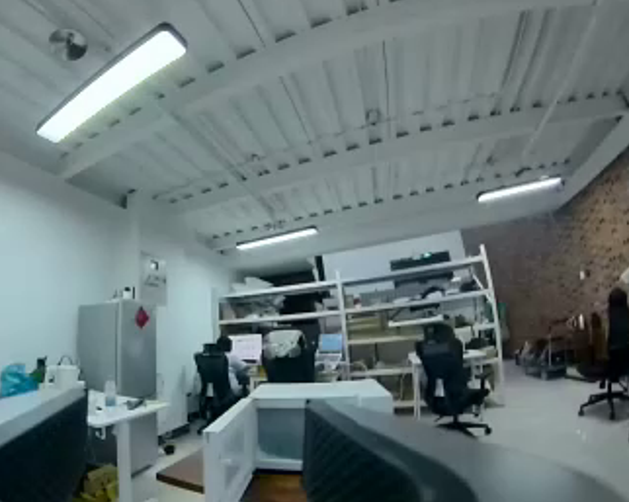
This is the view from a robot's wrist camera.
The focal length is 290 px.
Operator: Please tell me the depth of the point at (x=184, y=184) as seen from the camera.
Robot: 2.86 m.
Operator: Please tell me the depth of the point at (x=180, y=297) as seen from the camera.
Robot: 3.17 m.
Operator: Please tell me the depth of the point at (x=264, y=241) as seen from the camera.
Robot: 3.89 m.
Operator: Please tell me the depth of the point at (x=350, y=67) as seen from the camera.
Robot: 1.96 m.
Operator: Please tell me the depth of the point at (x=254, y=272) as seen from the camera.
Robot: 4.95 m.
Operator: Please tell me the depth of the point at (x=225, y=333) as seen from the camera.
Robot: 4.08 m.
